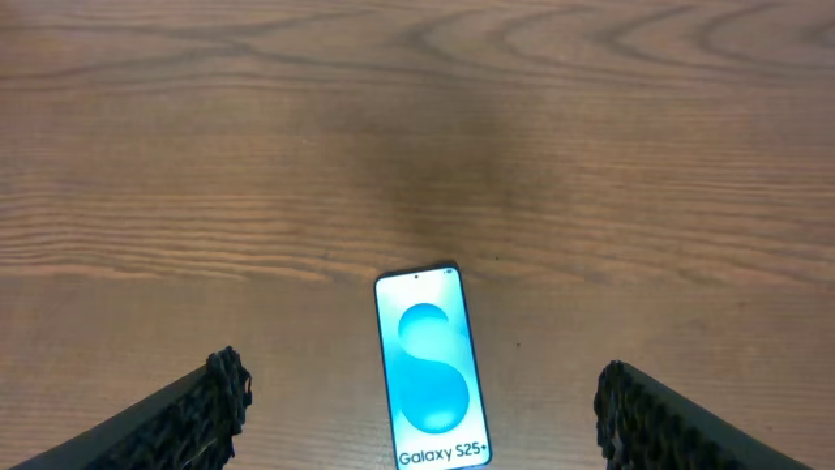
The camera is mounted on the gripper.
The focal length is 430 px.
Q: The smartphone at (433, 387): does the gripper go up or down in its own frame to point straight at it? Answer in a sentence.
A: In the gripper's frame, pointing straight at the smartphone at (433, 387) requires the gripper to move down.
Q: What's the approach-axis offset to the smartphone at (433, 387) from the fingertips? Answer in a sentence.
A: To be level with the smartphone at (433, 387), the gripper must still advance 7.1 in.
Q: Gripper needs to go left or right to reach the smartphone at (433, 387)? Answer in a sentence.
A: With the gripper as reference, the smartphone at (433, 387) sits to the right.
